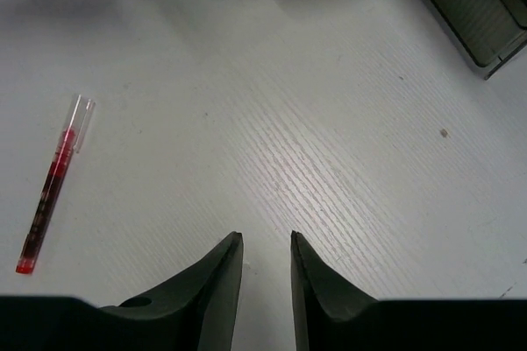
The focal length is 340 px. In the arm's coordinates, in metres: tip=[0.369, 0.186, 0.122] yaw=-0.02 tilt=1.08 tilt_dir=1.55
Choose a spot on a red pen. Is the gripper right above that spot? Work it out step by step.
Red pen: pixel (79, 116)
Going straight down, the gripper lands at: (272, 252)
Offset right in the image ≈ -0.156 m
Offset up in the image ≈ 0.107 m
Image right, in the arm's axes = (cos(yaw), sin(yaw)) = (cos(-0.02), sin(-0.02)) = (1.000, -0.020)
Image up, in the arm's axes = (-sin(yaw), cos(yaw)) = (0.020, 1.000)
Move = offset right · image right + offset up · image up = -0.156 · (1.000, -0.020) + 0.107 · (0.020, 1.000) = (-0.154, 0.110) m
Goal = tip + move = (0.369, 0.186) + (-0.154, 0.110) = (0.215, 0.296) m
Distance to move = √((-0.154)² + 0.110²) = 0.189 m
Lined up (within 0.02 m)? 0.189 ≥ 0.02, so no
